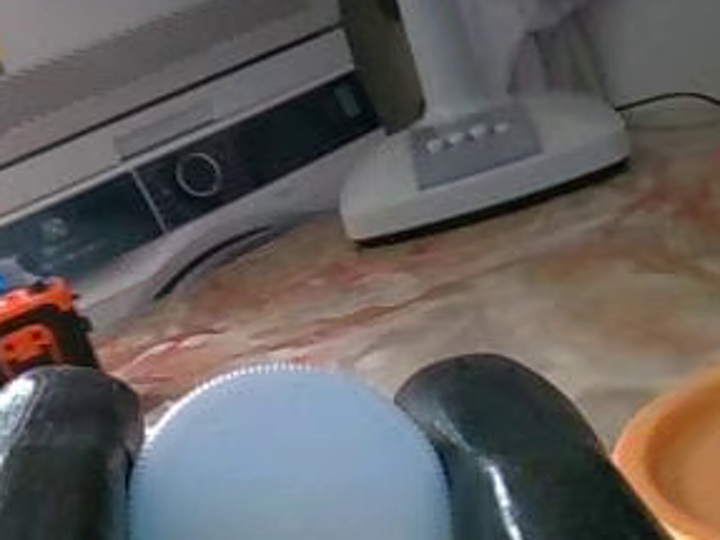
**is the point at (x=360, y=295) further away than 160 centimeters from cam
(Y/N)**
N.

**is the point at (x=201, y=48) further away than 200 centimeters from cam
(Y/N)**
N.

**is the point at (x=13, y=156) further away than 70 centimeters from cam
(Y/N)**
Y.

**is the point at (x=462, y=109) further away than 200 centimeters from cam
(Y/N)**
N.

**is the point at (x=189, y=355) further away than 150 centimeters from cam
(Y/N)**
N.

